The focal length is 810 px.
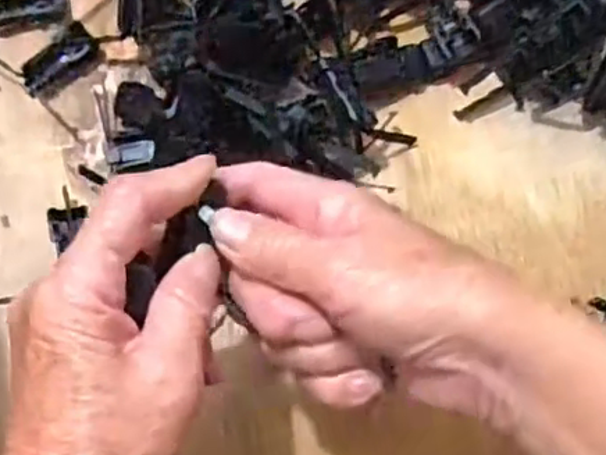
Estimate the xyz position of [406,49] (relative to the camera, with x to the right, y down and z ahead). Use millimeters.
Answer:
(59, -101, 465)

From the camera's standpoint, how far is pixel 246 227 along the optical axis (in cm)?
30.1

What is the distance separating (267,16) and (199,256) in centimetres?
19.0

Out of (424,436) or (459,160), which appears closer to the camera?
(424,436)

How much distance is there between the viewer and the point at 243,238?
297mm

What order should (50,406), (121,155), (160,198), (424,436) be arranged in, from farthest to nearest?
(121,155), (424,436), (160,198), (50,406)

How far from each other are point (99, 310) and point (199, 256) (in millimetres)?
50

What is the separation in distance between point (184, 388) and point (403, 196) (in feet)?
0.711

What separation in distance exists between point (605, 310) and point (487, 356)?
0.582ft

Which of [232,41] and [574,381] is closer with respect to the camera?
[574,381]

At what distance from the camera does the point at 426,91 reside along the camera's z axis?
0.463 meters

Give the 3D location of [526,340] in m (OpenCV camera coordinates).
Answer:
(0.072, 0.036, 0.263)

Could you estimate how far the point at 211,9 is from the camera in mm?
436

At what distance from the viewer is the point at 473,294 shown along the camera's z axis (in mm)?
266

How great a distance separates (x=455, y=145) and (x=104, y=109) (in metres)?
0.195

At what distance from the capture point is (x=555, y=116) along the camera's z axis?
0.457 m

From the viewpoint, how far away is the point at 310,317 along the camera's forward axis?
0.950 ft

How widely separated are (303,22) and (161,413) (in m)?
0.258

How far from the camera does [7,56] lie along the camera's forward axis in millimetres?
460

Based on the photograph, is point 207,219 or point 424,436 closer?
point 207,219

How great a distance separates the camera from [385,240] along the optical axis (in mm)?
281

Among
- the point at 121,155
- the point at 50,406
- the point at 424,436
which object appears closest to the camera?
the point at 50,406

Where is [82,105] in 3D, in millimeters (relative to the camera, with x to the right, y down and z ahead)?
(-124, -69, 457)
